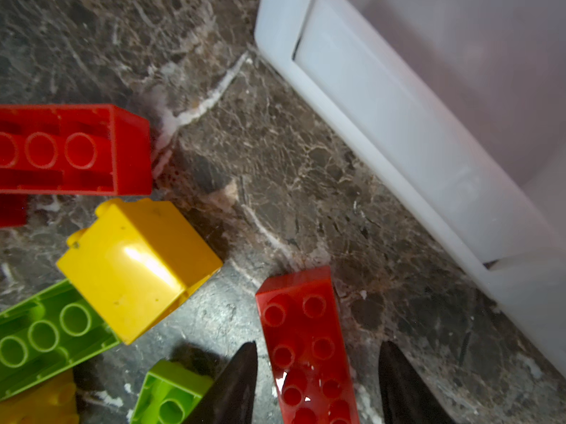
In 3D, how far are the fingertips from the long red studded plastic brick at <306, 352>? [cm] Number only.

0.5

